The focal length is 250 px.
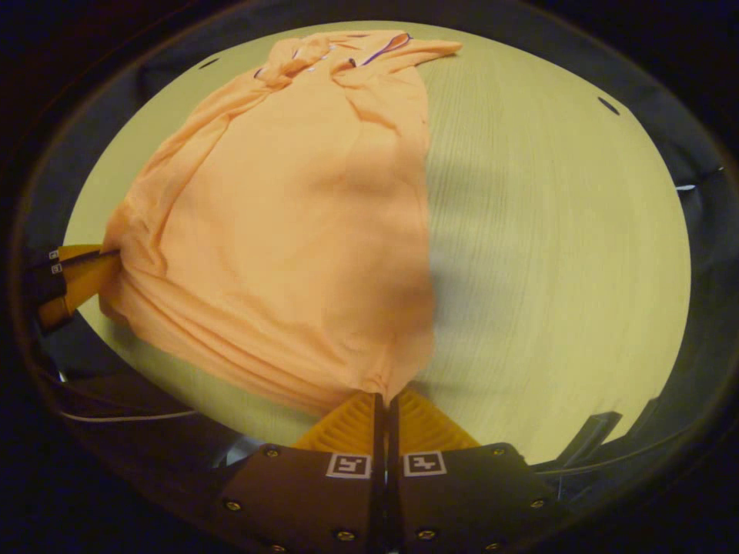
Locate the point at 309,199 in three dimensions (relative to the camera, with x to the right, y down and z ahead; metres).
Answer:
(-0.038, -0.055, 0.144)

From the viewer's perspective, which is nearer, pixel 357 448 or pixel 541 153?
pixel 357 448

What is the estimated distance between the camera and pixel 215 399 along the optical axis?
0.457ft

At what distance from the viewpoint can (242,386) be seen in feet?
0.448

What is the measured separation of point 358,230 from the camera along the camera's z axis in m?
0.139

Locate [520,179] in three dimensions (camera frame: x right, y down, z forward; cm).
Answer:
(11.0, -8.3, 14.4)

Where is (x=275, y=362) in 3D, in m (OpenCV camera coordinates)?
(-0.058, 0.058, 0.133)

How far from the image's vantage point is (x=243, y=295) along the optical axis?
136 millimetres

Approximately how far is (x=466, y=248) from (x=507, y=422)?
0.142m

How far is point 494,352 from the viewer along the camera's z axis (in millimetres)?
133

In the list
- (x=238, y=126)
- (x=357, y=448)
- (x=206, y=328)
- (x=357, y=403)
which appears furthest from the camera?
(x=238, y=126)

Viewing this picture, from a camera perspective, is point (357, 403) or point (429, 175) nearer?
point (357, 403)

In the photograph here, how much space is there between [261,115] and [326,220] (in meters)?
0.145

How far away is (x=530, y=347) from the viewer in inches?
5.15

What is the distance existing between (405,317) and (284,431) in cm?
12.6

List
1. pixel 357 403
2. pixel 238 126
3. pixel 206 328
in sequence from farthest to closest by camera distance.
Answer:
pixel 238 126, pixel 206 328, pixel 357 403

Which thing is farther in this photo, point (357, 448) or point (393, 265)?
point (393, 265)

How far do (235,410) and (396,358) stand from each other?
130 mm

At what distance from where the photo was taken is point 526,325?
13.3 centimetres

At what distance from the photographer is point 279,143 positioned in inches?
5.96

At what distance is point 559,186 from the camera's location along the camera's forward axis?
141 millimetres

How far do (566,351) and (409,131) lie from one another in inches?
8.32

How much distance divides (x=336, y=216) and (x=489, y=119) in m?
0.169
